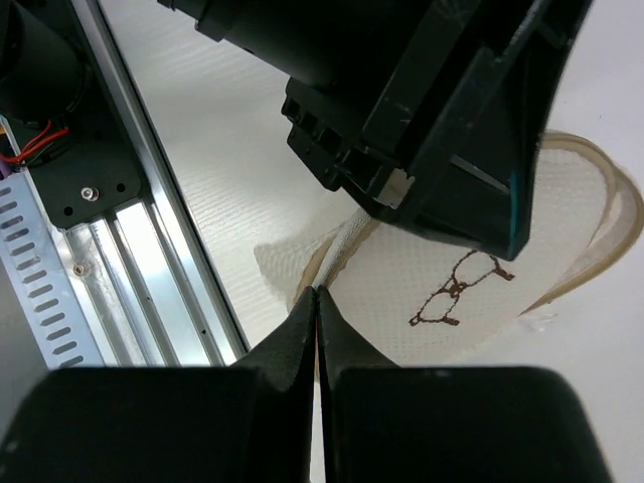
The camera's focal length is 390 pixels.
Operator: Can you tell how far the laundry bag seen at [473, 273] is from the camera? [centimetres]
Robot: 22.1
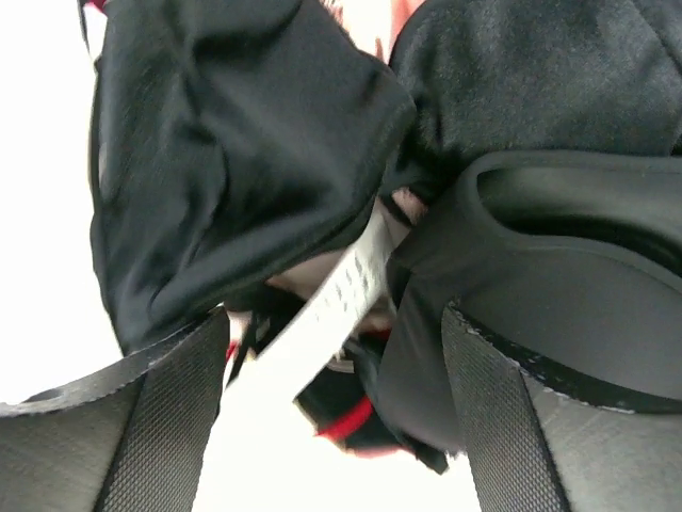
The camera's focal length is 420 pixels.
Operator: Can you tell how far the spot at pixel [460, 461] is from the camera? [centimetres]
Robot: 22.7
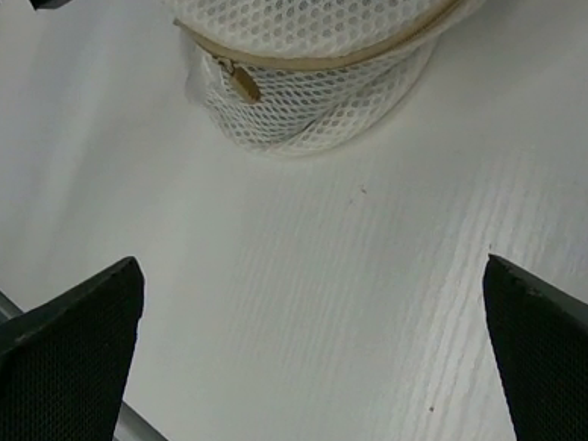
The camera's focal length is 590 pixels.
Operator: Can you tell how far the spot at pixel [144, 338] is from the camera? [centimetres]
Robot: 36.2
